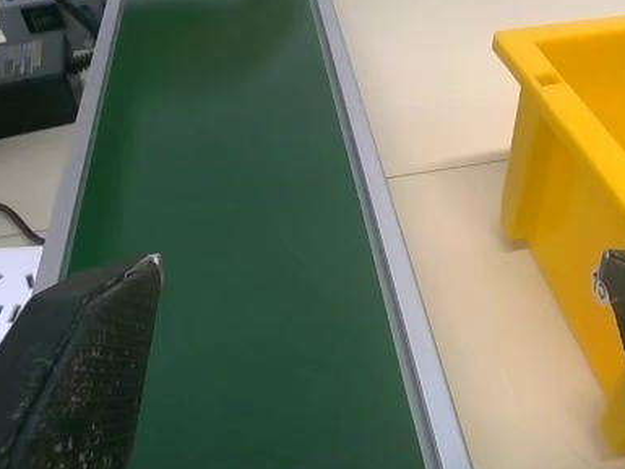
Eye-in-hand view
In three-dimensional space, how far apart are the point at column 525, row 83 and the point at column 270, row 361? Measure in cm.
roughly 12.2 centimetres

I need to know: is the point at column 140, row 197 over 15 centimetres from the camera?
yes

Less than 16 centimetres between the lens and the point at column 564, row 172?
no

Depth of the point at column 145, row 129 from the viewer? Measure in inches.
That's 8.6 inches.

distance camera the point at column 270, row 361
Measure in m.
The point at column 270, row 361 sits about 0.151 metres away.

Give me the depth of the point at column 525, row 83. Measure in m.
The point at column 525, row 83 sits about 0.203 metres away.

